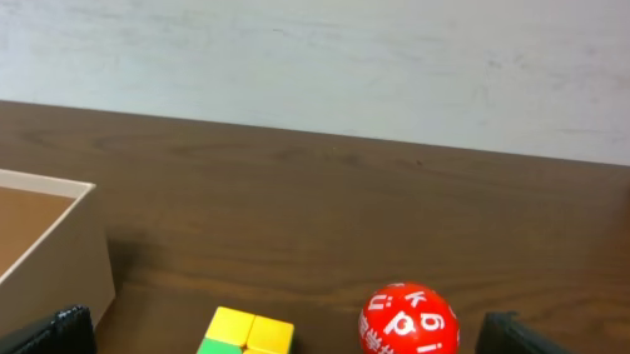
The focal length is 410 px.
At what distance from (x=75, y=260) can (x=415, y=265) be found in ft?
0.93

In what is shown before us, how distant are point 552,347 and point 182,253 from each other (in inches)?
12.58

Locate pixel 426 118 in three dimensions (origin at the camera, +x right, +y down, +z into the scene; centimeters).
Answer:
(16.2, -8.6, 61.8)

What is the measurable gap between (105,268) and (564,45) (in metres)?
0.61

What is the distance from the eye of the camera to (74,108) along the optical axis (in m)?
0.58

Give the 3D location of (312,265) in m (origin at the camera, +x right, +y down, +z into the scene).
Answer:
(-0.003, 0.080, 0.363)

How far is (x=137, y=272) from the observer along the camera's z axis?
12.69 inches

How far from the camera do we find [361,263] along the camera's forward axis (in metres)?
0.38

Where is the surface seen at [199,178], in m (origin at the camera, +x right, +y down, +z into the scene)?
(-0.134, 0.002, 0.462)

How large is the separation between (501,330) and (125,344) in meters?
0.26

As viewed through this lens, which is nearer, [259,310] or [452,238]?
[259,310]

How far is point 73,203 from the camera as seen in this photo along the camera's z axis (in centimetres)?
24.3

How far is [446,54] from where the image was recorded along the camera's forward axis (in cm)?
57.4

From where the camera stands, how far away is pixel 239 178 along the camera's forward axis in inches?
18.69

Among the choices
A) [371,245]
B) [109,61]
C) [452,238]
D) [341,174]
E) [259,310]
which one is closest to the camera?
[259,310]

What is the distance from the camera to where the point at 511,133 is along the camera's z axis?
0.64 m

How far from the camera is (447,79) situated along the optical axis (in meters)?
0.59

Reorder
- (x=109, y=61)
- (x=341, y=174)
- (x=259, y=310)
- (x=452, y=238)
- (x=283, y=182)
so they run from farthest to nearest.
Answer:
(x=109, y=61)
(x=341, y=174)
(x=283, y=182)
(x=452, y=238)
(x=259, y=310)

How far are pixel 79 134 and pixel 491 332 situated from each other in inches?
21.89

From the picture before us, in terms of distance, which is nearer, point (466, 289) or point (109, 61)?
point (466, 289)

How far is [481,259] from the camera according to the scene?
40.8cm

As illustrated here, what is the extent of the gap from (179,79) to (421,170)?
1.184 feet

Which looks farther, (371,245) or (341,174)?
(341,174)
